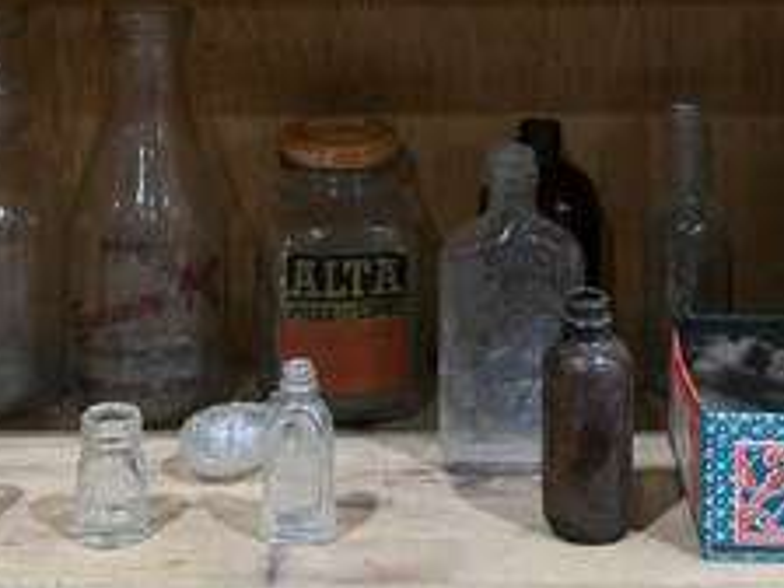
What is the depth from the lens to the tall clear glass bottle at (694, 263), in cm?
131.5
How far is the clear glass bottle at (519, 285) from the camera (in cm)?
114.6
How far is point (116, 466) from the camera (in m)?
1.018
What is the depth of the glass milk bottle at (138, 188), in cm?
125.8
